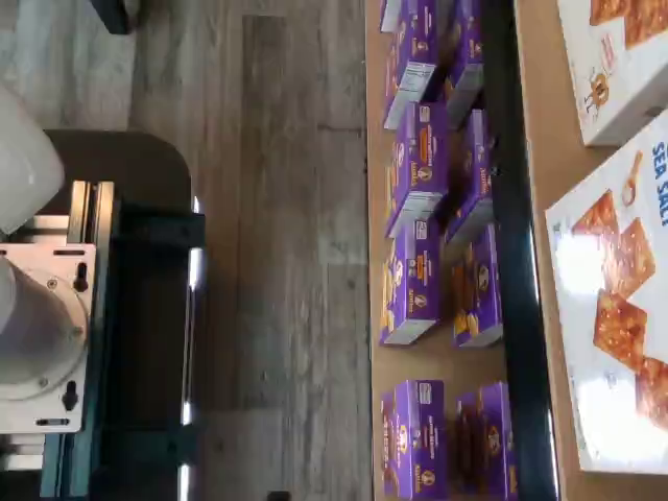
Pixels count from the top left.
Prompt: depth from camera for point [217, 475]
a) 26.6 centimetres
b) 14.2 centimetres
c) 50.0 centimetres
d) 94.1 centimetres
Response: d) 94.1 centimetres

